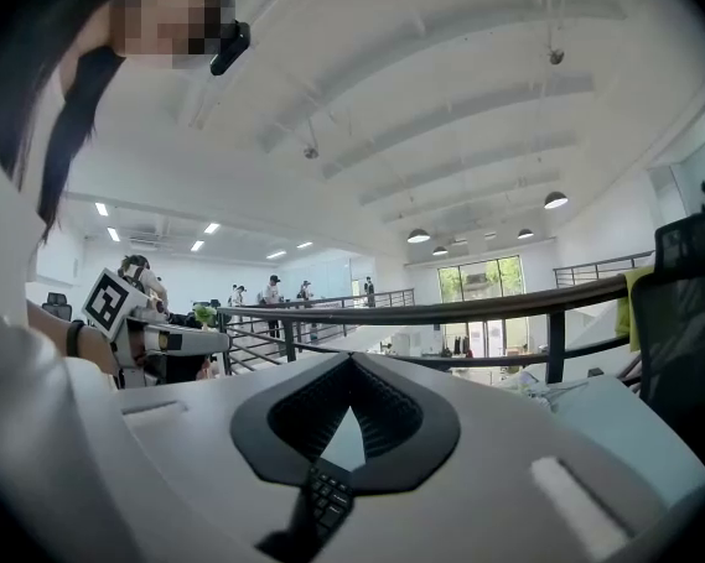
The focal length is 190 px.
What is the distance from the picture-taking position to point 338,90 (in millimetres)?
1618

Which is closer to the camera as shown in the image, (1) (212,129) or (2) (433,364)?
(2) (433,364)

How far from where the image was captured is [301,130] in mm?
2135

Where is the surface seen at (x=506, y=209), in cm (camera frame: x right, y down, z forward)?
(420.5, -186.4, 398.4)

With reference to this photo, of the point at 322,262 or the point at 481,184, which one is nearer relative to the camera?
the point at 481,184

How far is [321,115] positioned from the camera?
195.0cm

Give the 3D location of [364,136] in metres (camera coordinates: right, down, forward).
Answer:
(0.195, -2.294, 2.453)

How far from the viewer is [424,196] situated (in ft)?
13.06

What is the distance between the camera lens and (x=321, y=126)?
84.49 inches

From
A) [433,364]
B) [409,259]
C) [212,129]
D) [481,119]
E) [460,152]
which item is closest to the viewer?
[433,364]

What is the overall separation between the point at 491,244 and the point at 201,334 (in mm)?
6278

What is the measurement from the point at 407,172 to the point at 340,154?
1.47m

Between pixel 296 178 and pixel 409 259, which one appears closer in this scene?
pixel 296 178

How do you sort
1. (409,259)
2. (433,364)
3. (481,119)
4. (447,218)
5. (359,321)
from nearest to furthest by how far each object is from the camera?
(433,364), (359,321), (481,119), (447,218), (409,259)

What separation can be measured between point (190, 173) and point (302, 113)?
1826 millimetres

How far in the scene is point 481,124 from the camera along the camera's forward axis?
1.99 meters

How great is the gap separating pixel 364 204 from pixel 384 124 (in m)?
1.99

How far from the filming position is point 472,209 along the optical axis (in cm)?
424.6

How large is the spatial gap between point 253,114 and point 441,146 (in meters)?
3.03

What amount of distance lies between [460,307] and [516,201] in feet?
17.33

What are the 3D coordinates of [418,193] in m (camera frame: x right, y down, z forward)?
(1.530, -2.019, 3.891)

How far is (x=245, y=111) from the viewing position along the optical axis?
155.8cm

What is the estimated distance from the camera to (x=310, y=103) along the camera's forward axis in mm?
1695
